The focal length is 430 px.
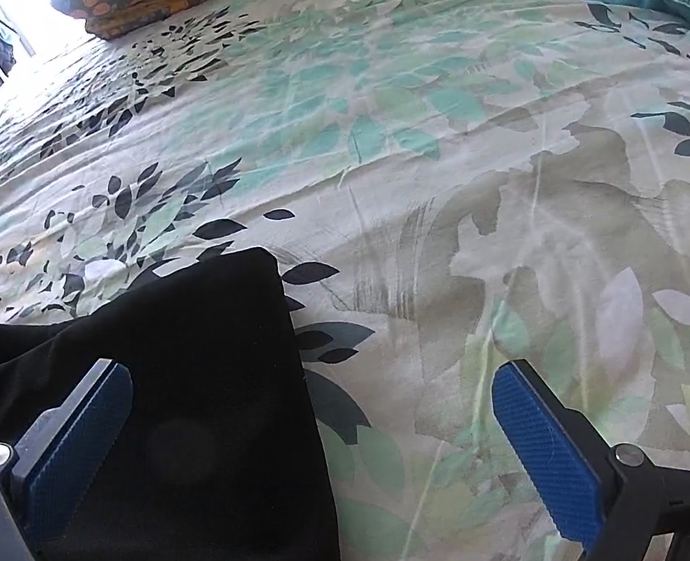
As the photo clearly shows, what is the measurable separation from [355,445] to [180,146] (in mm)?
346

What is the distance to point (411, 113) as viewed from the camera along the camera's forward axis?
1.024ft

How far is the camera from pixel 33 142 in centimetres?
56.5

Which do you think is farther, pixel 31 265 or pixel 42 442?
pixel 31 265

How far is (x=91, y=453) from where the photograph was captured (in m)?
0.08

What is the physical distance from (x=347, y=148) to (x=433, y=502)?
24.4cm

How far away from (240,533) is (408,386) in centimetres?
9.5

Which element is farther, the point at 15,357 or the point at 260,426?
the point at 15,357

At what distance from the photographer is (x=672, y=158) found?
20.4 centimetres

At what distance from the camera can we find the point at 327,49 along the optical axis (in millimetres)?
443

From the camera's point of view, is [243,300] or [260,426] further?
[243,300]

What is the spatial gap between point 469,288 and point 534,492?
101 millimetres

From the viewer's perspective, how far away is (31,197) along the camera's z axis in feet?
1.42

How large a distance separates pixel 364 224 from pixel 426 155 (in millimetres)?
70

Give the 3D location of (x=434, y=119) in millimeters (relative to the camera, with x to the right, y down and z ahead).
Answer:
(68, -117, 298)

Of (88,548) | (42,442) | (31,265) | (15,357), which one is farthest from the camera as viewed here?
(31,265)

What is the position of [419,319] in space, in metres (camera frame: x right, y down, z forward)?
(0.035, 0.019, 0.202)

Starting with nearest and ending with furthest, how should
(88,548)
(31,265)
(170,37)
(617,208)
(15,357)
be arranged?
1. (88,548)
2. (617,208)
3. (15,357)
4. (31,265)
5. (170,37)

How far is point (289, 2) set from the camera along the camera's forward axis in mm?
623

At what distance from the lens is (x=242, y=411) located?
18.4cm

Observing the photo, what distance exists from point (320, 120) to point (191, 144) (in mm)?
137

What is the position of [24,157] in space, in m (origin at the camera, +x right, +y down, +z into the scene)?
(-0.517, -0.189, 0.531)

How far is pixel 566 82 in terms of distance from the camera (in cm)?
28.0
